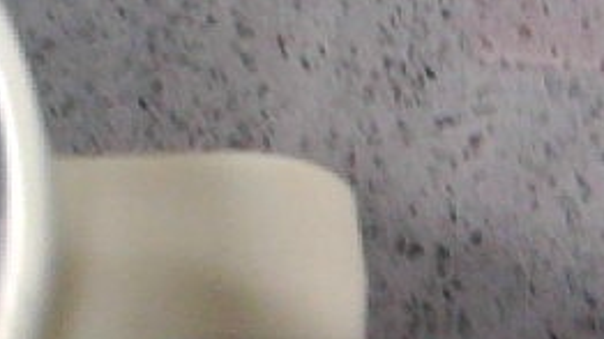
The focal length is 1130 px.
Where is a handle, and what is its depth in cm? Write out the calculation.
Position in the image: (199, 261)
Opposite edges: (61, 309), (365, 309)
Size in pixels = 365 - 61 = 304 px
Actual size ≈ 2.7 cm
Distance from the camera = focal length × actual size / size in pixels = 1130 × 2.7 / 304 = 10.0 cm
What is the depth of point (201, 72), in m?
0.205
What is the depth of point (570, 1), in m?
0.217
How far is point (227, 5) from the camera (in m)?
0.211
